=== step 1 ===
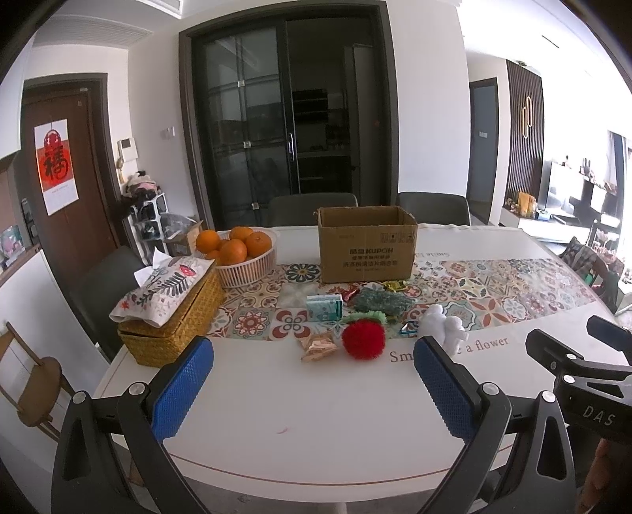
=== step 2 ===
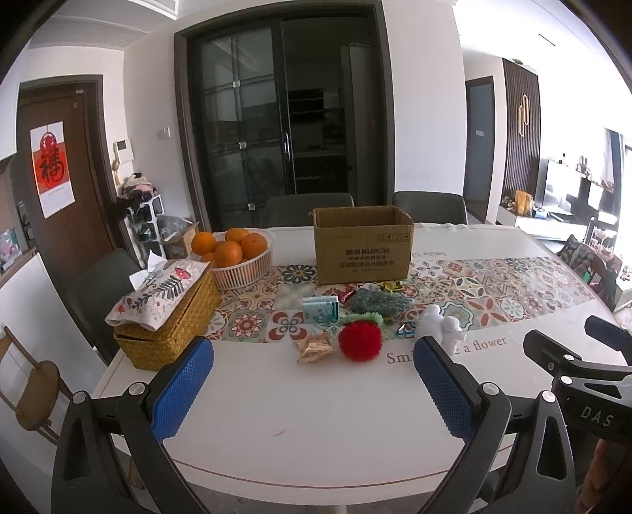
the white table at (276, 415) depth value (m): 0.323
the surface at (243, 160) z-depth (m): 1.689
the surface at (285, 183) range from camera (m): 1.772
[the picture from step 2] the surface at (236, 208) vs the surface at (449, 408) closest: surface at (449, 408)
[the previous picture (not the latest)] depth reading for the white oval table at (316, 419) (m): 0.315
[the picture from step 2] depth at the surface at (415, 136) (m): 1.425
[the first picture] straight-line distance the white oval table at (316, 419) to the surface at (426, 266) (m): 0.521
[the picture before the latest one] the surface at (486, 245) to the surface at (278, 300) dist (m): 0.774
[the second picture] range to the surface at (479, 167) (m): 2.778
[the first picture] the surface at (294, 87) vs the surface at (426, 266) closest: surface at (426, 266)
